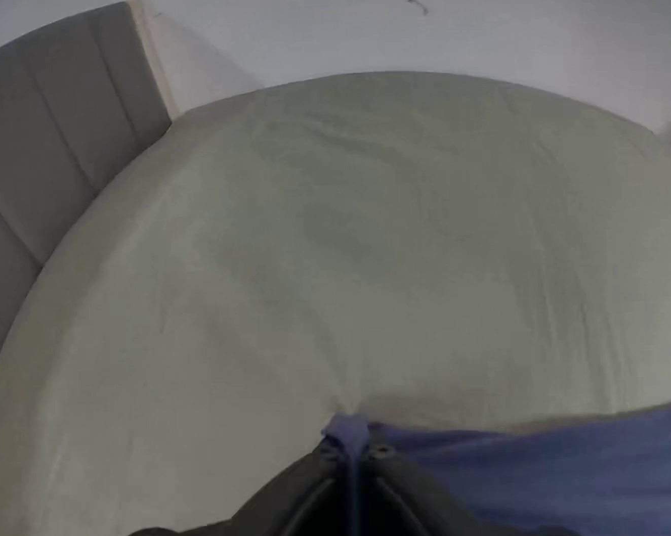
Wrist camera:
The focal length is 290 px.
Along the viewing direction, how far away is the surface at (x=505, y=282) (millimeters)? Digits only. 134
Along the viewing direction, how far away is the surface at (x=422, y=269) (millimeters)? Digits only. 146
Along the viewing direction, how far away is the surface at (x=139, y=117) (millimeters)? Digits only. 470
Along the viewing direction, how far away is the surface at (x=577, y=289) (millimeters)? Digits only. 124
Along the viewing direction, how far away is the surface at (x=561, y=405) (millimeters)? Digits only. 86
